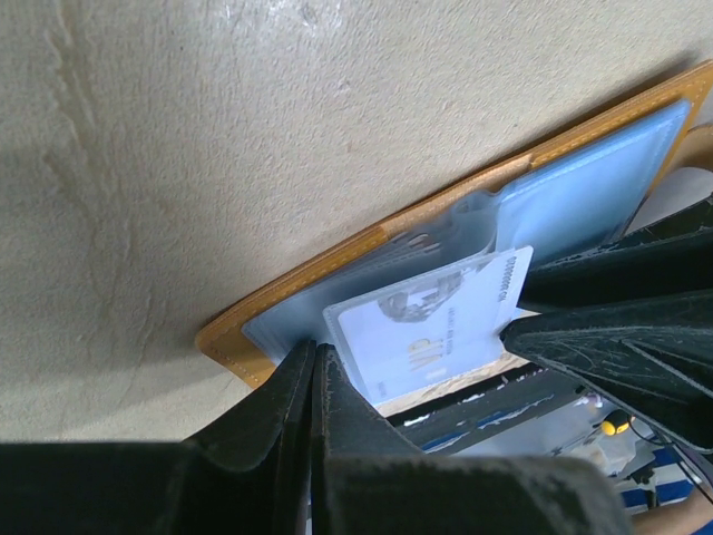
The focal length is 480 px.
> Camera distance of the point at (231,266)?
0.112 m
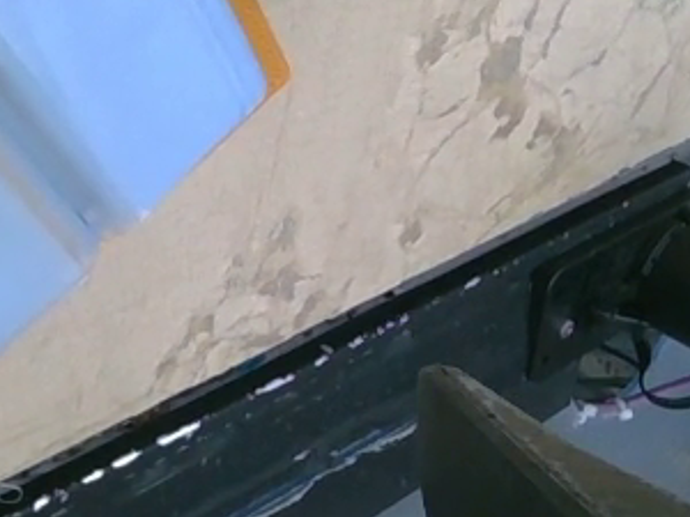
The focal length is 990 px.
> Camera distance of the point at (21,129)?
0.251 m
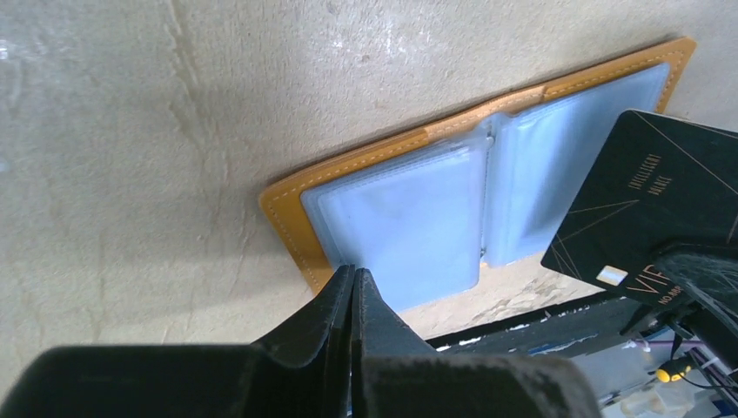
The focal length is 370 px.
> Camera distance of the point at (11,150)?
0.089 m
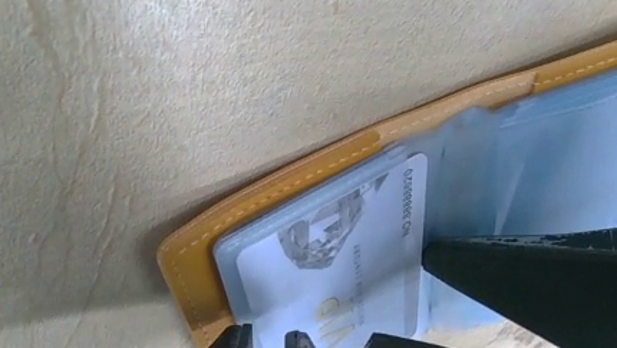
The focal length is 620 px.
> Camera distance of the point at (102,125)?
0.113 m
